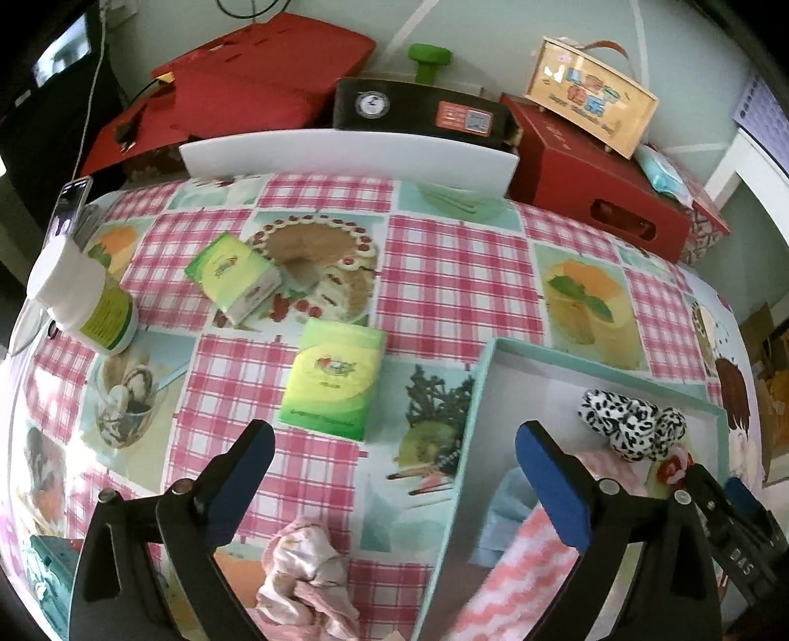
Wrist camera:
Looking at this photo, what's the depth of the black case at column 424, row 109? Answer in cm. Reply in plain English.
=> Measured from the camera, the black case at column 424, row 109 is 24 cm away.
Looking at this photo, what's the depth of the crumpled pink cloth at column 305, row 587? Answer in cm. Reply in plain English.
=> Measured from the camera, the crumpled pink cloth at column 305, row 587 is 10 cm away.
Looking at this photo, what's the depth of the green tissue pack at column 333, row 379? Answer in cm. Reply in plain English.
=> Measured from the camera, the green tissue pack at column 333, row 379 is 15 cm away.
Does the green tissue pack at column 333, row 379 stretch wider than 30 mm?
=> yes
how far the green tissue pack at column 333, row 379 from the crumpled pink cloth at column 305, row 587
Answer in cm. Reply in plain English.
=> A string stretched from the green tissue pack at column 333, row 379 to the crumpled pink cloth at column 305, row 587 would measure 11 cm.
